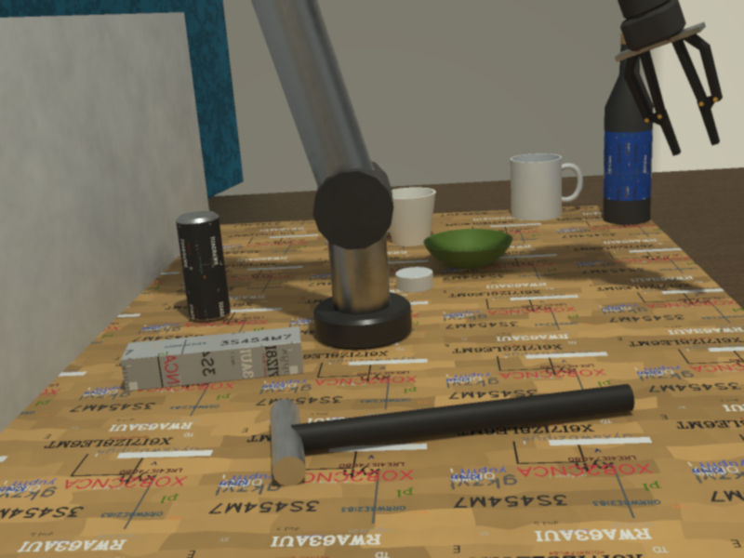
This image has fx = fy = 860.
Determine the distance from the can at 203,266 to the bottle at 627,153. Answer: 71.1 centimeters
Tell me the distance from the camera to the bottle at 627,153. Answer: 137.3 centimeters
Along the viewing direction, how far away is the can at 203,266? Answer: 106.6 centimeters
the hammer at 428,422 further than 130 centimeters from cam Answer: no
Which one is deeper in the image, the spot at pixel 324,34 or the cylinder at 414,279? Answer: the cylinder at 414,279
